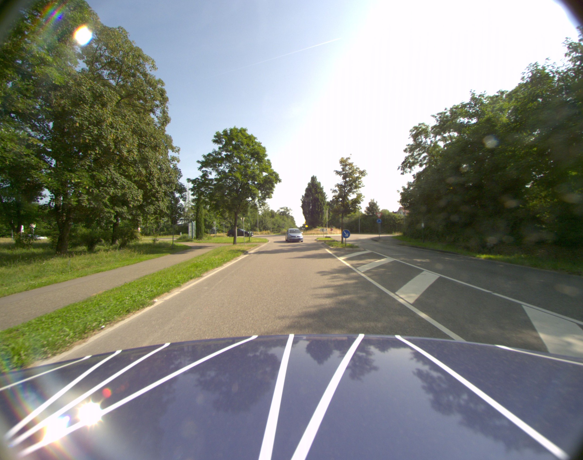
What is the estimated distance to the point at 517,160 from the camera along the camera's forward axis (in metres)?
11.9

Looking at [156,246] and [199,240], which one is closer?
[156,246]

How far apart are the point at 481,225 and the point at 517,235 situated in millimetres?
3707

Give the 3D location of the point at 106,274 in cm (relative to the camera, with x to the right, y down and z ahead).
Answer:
(-756, 183, 845)

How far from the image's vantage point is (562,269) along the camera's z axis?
7155 millimetres

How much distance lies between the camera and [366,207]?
57654 millimetres

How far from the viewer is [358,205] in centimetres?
1532

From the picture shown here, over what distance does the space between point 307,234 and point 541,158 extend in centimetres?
2935

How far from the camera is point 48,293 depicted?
5.94 metres

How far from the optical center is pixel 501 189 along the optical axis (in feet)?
41.1

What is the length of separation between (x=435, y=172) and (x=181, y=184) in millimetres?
20903

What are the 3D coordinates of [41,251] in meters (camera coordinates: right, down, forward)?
(-18.53, 1.60, 15.36)

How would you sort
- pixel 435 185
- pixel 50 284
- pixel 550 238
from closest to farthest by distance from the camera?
1. pixel 50 284
2. pixel 550 238
3. pixel 435 185

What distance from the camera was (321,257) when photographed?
38.3 feet

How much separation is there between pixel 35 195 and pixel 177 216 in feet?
25.2

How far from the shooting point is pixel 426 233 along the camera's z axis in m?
20.6

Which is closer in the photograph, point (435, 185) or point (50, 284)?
point (50, 284)

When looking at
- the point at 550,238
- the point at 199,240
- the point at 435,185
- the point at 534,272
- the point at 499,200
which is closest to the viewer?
the point at 534,272

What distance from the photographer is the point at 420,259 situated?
416 inches

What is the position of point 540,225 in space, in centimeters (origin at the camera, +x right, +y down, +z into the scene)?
(1462, -27, 1212)

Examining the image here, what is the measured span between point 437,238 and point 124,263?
23478 millimetres

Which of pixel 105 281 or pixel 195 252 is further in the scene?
pixel 195 252

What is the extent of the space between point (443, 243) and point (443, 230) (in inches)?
44.9
